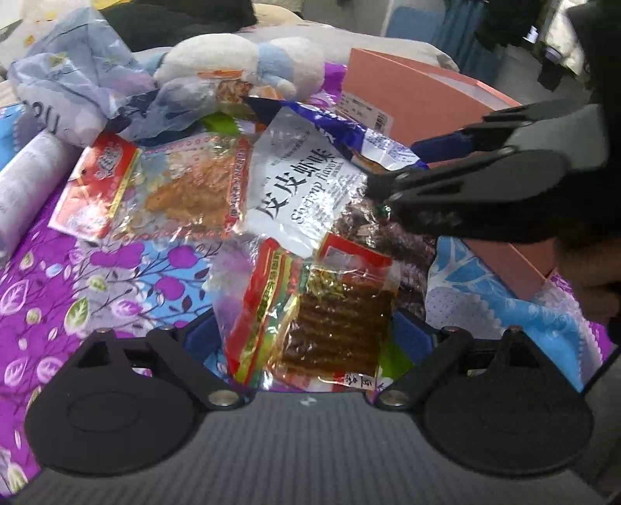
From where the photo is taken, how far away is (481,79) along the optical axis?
183.9 centimetres

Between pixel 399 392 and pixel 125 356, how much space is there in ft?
0.260

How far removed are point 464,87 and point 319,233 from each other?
47.8 centimetres

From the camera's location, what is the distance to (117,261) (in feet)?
0.544

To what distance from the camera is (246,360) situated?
0.405 ft

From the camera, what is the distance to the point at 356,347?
5.71 inches

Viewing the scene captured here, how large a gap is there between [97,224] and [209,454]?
210 mm

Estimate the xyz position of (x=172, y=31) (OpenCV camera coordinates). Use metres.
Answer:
(-0.306, -0.472, 0.461)

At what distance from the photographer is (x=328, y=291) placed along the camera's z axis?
15.5 centimetres

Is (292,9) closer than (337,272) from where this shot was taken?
No

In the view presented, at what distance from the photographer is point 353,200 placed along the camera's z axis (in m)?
0.206

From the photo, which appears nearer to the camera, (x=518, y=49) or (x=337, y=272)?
(x=337, y=272)

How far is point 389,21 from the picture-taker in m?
1.525

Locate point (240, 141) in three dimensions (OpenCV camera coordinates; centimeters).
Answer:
(-6.1, -9.1, 24.1)

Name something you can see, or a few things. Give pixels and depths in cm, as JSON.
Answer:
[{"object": "white shrimp-flavour bag", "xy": [299, 187], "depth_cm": 21.0}]

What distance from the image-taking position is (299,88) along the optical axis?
0.352 meters

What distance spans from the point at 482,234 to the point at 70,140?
1.057 feet

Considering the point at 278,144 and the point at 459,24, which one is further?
the point at 459,24
